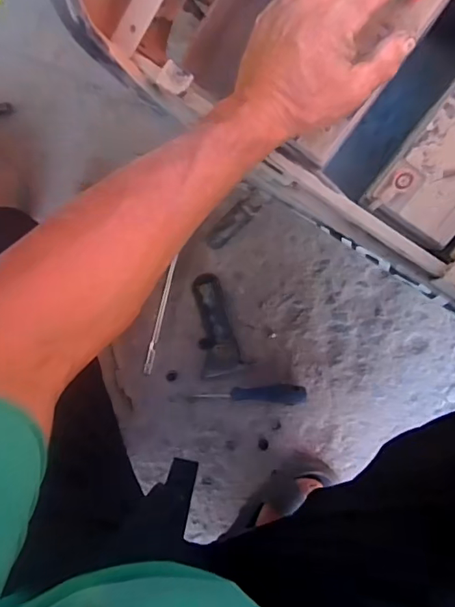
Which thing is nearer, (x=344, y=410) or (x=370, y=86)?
(x=370, y=86)

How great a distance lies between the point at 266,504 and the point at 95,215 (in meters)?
0.536

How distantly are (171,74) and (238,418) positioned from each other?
0.470 metres

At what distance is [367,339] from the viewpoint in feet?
2.275

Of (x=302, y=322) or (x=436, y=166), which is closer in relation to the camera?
(x=436, y=166)

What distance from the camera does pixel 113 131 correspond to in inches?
28.25

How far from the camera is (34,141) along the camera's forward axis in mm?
719

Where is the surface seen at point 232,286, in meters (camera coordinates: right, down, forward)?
(0.007, -0.023, 0.701)

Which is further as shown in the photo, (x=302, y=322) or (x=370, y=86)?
(x=302, y=322)

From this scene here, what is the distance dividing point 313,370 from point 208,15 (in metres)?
0.456

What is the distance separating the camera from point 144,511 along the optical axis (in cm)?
44.0

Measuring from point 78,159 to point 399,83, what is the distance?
1.435ft

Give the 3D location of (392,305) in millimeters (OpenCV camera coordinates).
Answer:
(226, 4, 689)

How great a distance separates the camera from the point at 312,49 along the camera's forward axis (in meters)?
0.341

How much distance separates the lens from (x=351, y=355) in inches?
27.48

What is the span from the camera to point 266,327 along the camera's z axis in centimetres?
70.3

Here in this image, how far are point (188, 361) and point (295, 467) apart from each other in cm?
21.0

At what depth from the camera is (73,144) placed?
2.367 ft

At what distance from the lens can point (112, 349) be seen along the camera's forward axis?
70.5 centimetres

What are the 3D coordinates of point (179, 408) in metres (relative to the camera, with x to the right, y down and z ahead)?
(-0.069, 0.152, 0.717)

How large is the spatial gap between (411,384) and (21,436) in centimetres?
57.8
